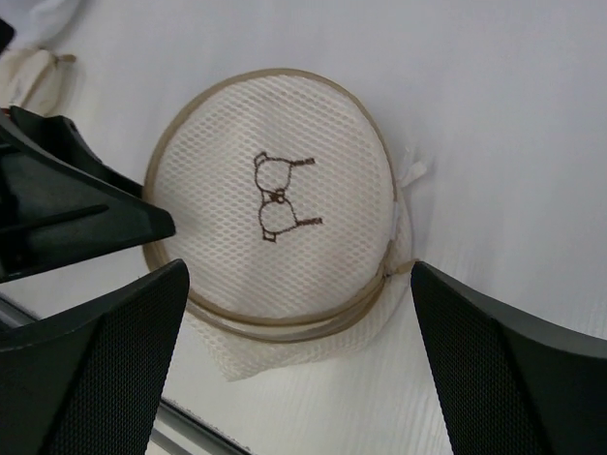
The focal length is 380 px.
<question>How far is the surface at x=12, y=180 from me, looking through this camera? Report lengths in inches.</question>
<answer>7.3in.</answer>
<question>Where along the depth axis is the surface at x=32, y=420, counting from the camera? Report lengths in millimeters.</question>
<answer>67mm.</answer>
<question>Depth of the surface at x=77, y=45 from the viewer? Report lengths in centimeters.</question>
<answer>53.2cm.</answer>
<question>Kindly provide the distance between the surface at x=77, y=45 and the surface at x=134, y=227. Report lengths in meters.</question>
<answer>0.477m.</answer>
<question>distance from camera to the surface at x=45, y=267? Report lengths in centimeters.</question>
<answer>19.1cm.</answer>
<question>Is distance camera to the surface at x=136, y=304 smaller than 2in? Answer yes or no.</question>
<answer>No.</answer>
